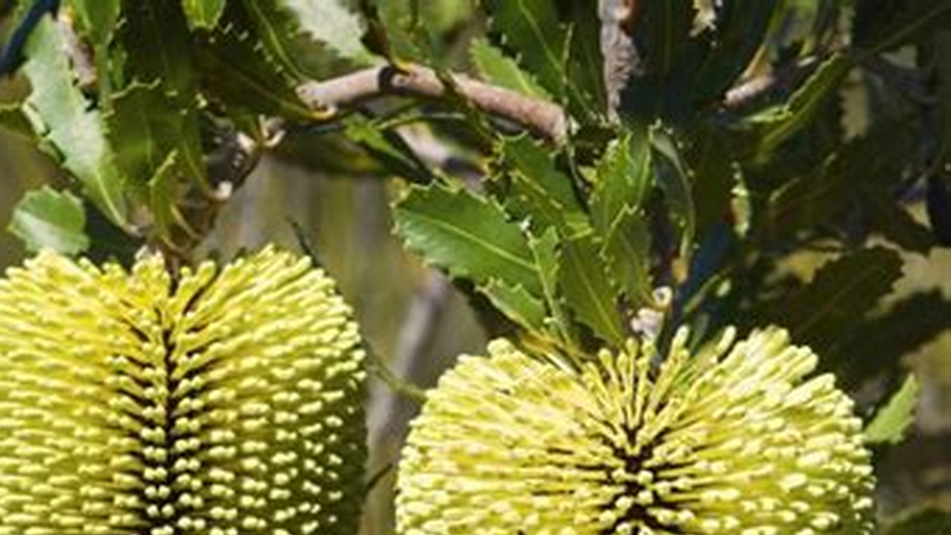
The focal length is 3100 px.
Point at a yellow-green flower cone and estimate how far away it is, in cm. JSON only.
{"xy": [157, 491], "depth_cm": 55.7}
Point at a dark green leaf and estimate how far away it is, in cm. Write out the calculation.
Position in the image: (73, 123)
Opposite edges: (32, 37), (121, 227)
Apparent size = sqrt((121 - 32)**2 + (227 - 37)**2) = 210 px
Actual size ~ 4.1 cm
Distance = focal length * actual size / apparent size = 3100 * 4.1 / 210 = 60.5 cm
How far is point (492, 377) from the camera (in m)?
0.550
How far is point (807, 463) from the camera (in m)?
0.525
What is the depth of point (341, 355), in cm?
57.2
